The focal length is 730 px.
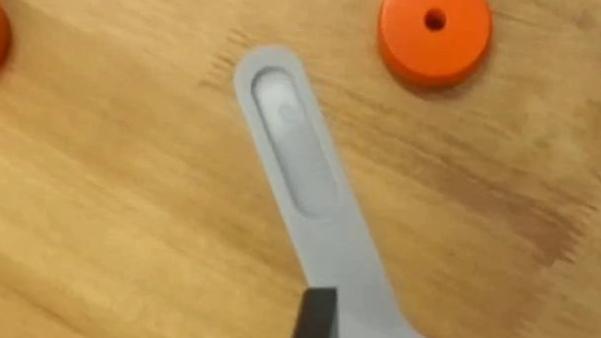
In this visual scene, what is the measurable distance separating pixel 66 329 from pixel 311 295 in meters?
0.12

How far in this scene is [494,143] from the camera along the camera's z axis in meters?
0.24

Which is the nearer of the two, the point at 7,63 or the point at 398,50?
the point at 398,50

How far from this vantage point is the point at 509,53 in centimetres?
24.2

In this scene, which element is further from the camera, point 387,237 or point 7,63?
point 7,63

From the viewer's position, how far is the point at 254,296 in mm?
237

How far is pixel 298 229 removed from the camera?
0.594 feet

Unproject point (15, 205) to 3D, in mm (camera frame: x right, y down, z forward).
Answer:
(-92, 13, 249)

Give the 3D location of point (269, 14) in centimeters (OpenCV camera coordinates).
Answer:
(-1.0, -5.1, 25.1)

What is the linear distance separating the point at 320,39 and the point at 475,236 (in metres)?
0.08

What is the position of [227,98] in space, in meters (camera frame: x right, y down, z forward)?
(-0.023, -0.023, 0.248)

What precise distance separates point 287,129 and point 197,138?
0.07 meters

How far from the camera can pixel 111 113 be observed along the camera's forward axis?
0.25m

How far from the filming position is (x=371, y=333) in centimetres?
17.5

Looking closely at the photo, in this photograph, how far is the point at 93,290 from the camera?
0.24 m

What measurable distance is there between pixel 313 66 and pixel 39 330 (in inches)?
4.85

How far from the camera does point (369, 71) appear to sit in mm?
245

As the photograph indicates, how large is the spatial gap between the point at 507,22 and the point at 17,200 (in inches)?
6.74

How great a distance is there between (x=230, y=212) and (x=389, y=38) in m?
0.08

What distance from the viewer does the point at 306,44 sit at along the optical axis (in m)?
0.25
